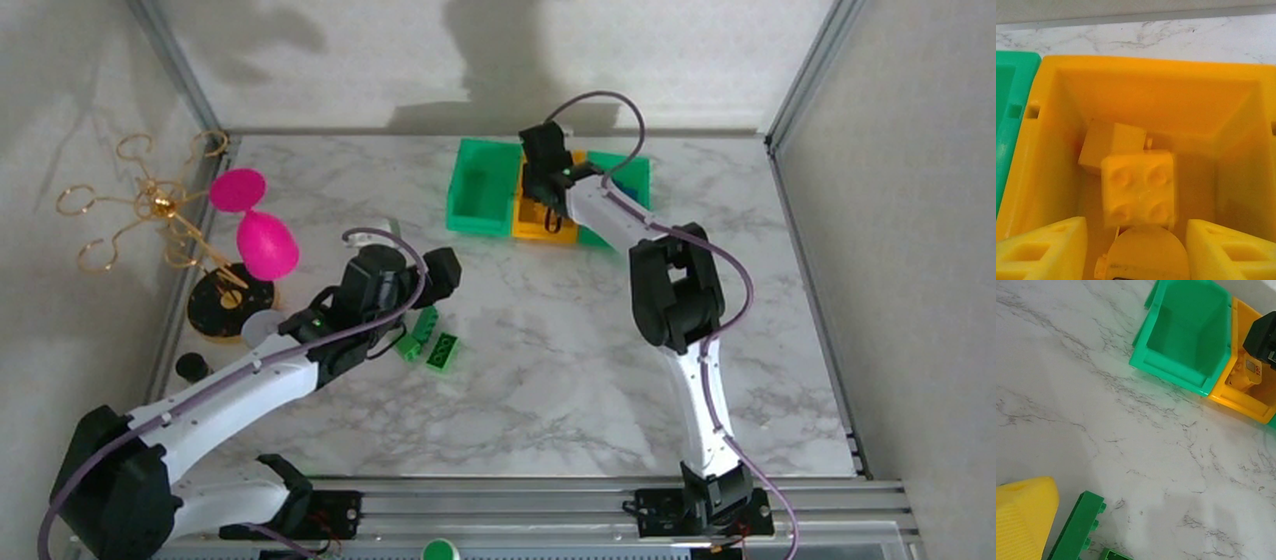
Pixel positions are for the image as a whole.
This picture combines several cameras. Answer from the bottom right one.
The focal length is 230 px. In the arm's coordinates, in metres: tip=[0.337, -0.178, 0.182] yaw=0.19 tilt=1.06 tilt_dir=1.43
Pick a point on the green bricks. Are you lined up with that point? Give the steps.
Green bricks: at (1077, 525)
Going straight down, the gripper lands at: (1095, 509)
Error right in the picture ≈ -0.013 m
Error up in the picture ≈ -0.014 m
Picture right, in the arm's axes = (cos(yaw), sin(yaw)) = (cos(0.19), sin(0.19)) = (0.982, 0.189)
Picture up, in the arm's axes = (-sin(yaw), cos(yaw)) = (-0.189, 0.982)
Move = error right · picture right + error up · picture up = -0.013 · (0.982, 0.189) + (-0.014) · (-0.189, 0.982) = (-0.010, -0.016) m
New position = tip + move = (0.337, -0.178) + (-0.010, -0.016) = (0.327, -0.194) m
Length of the move = √((-0.010)² + (-0.016)²) = 0.019 m
Lined up (within 0.02 m)? 0.019 < 0.02, so yes
